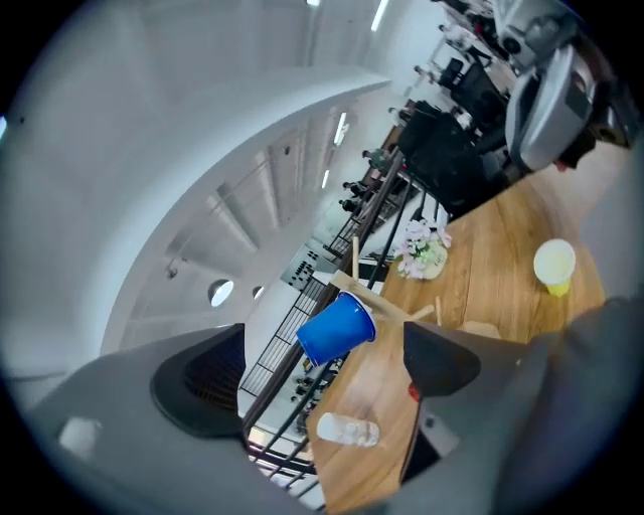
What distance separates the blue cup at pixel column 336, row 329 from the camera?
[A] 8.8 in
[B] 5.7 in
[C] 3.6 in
B
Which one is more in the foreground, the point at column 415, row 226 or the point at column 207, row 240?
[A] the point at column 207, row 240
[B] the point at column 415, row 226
B
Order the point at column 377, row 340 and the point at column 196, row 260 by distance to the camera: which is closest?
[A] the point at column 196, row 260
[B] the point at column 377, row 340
B
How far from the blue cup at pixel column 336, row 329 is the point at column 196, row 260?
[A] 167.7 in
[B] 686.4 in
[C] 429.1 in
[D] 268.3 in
A
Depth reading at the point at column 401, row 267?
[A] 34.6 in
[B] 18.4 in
B
